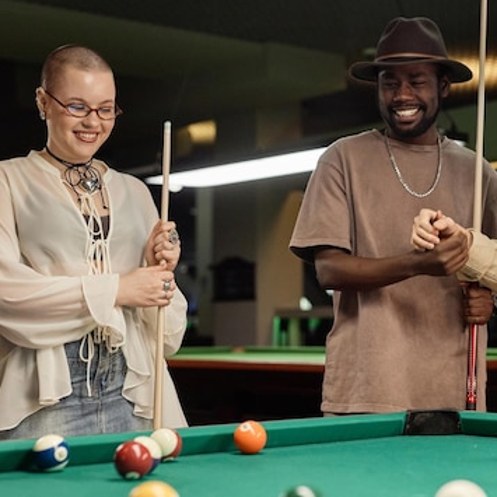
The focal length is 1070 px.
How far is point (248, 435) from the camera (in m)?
1.94
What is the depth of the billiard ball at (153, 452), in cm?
173.1
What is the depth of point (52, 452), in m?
1.72
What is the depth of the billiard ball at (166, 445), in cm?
183.3
